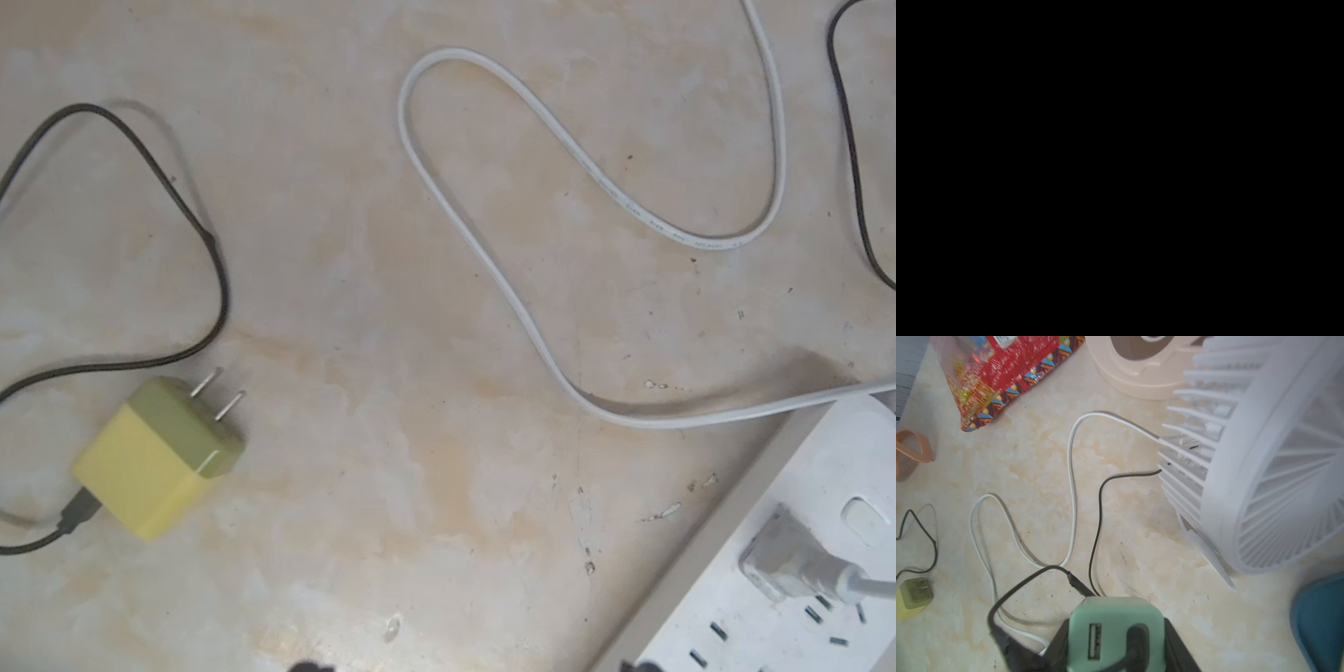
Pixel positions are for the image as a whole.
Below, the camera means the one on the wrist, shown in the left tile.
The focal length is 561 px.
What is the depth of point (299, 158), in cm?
23.6
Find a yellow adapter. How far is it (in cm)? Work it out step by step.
Location: (159, 460)
Edges: (125, 402), (211, 484)
Size in the image = sqrt((211 - 125)**2 + (484 - 402)**2) = 119 px
Physical size ~ 4.1 cm
Distance from the camera = focal length * physical size / size in the image = 561 * 4.1 / 119 = 19.3 cm
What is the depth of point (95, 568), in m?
0.22
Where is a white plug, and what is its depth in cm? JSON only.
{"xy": [783, 559], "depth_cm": 19.8}
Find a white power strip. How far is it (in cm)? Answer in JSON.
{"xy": [895, 462], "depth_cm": 21.2}
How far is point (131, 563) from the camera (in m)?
0.22
